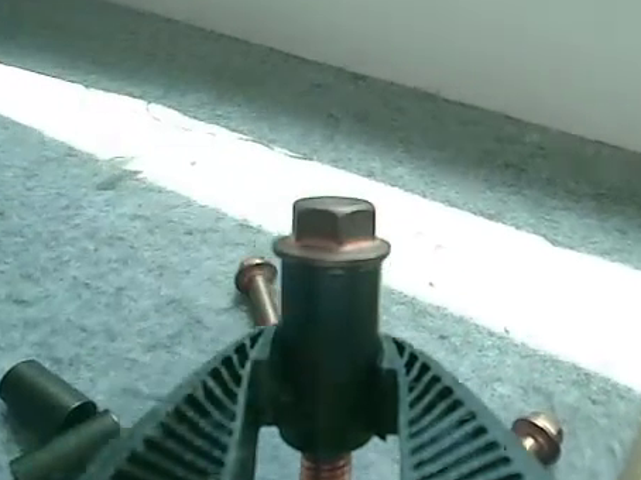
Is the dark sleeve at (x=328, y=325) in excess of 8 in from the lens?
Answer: No.
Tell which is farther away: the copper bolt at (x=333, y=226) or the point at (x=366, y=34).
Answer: The point at (x=366, y=34) is the more distant one.
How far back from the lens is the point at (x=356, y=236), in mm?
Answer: I'd estimate 114 mm.
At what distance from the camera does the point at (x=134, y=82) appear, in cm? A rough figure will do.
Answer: I'd say 47 cm.
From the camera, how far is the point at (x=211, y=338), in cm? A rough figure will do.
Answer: The point at (x=211, y=338) sits about 28 cm away.
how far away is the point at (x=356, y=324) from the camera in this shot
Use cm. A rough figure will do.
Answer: Around 11 cm.
